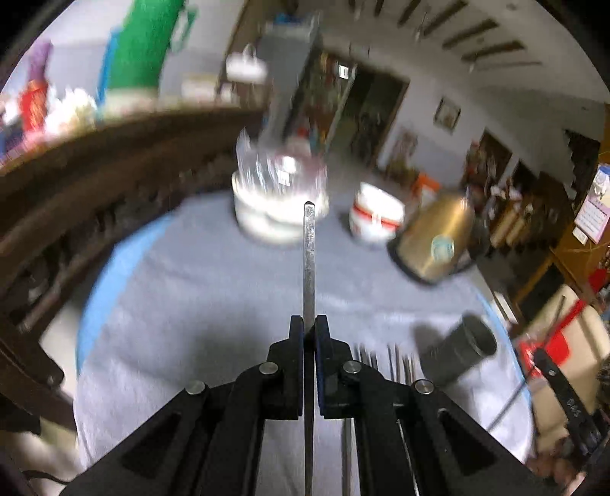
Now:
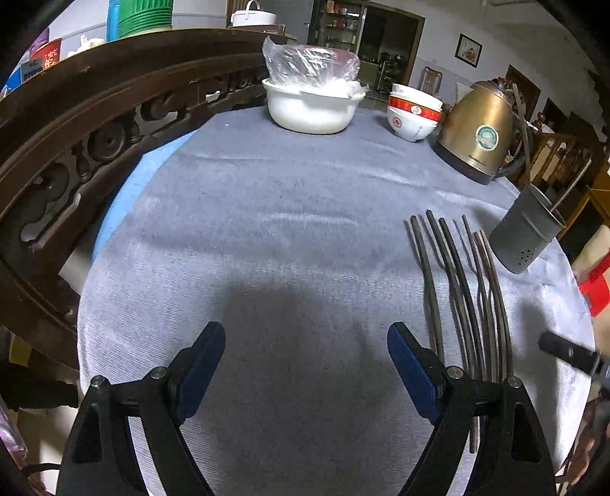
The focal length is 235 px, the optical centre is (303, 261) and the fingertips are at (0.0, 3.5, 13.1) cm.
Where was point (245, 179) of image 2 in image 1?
[205, 304]
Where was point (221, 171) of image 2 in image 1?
[185, 292]
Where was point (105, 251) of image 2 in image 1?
[89, 360]
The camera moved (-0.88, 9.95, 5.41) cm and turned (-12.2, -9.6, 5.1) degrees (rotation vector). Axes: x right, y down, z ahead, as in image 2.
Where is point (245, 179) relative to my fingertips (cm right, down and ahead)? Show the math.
Same point in image 1: (205, 304)
Lens distortion: too large to triangulate
Depth: about 25.2 cm
Right of the camera: about -6.7 cm
Down from the camera: about -9.5 cm
From the fingertips = (right, down, depth) - fingertips = (-6.7, -9.5, 25.2) - (0.0, 3.5, 13.1) = (-6.7, -13.0, 12.1) cm
Between the fingers? no
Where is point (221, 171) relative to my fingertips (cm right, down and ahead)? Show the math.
Same point in image 1: (185, 292)
Lens distortion: too large to triangulate
Depth: about 25.7 cm
Right of the camera: about -10.0 cm
Down from the camera: about -10.9 cm
From the fingertips = (right, down, depth) - fingertips = (-10.0, -10.9, 25.7) - (0.0, 3.5, 13.1) = (-10.0, -14.4, 12.6) cm
Between the fingers? no
